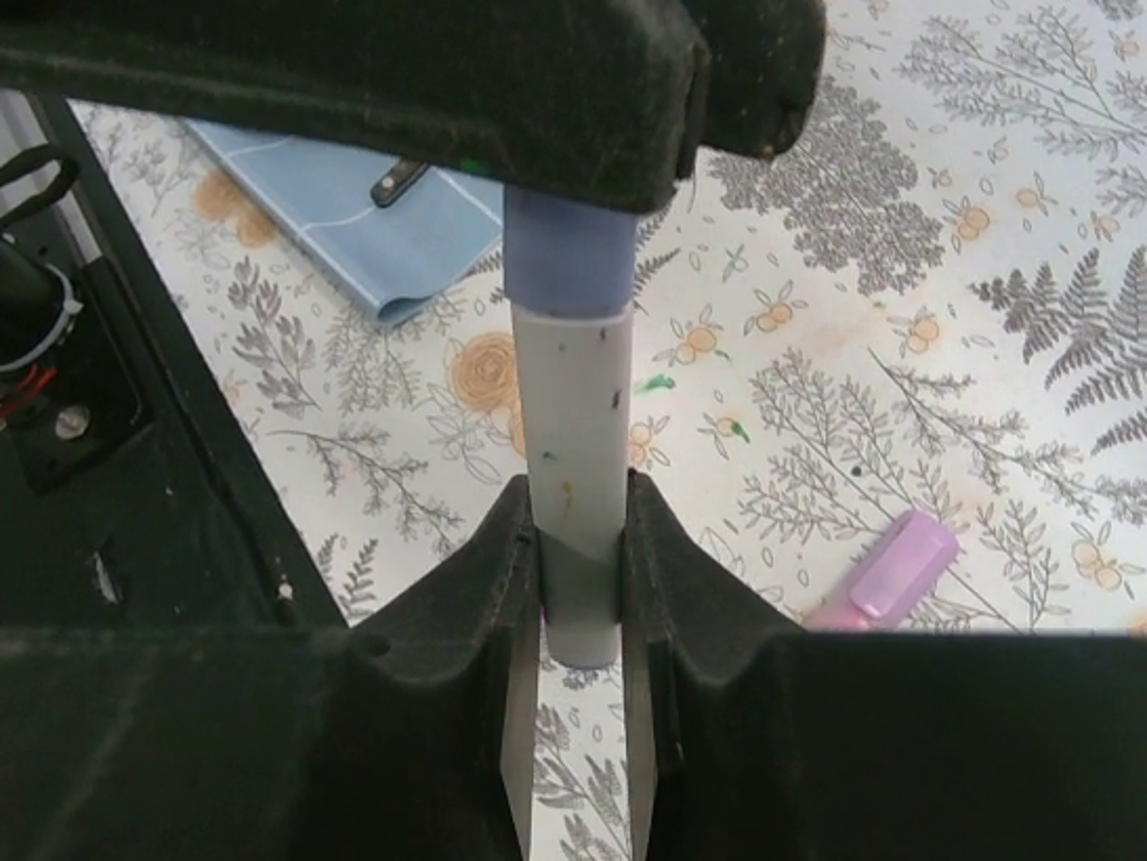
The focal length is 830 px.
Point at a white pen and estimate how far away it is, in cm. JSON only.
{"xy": [566, 250], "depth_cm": 9.4}
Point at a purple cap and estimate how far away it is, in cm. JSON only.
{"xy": [898, 574], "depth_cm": 29.3}
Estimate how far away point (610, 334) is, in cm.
10.3
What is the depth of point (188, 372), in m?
0.428
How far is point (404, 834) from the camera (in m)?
0.050
